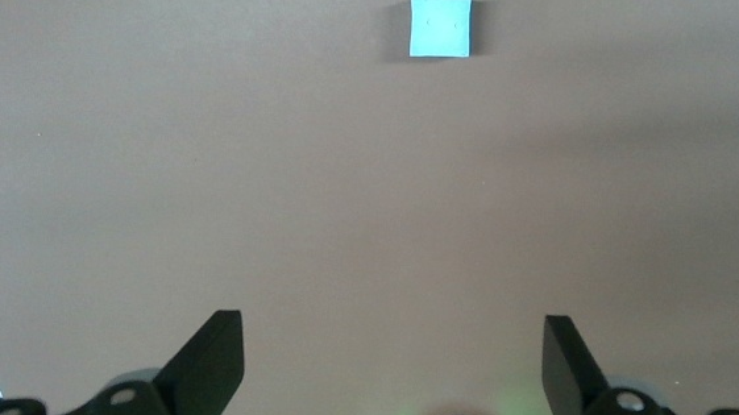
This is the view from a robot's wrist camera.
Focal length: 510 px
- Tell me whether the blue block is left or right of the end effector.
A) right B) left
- A)
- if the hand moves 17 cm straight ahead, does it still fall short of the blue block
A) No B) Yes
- B)
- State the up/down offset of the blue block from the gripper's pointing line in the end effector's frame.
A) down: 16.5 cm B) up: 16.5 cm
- B)
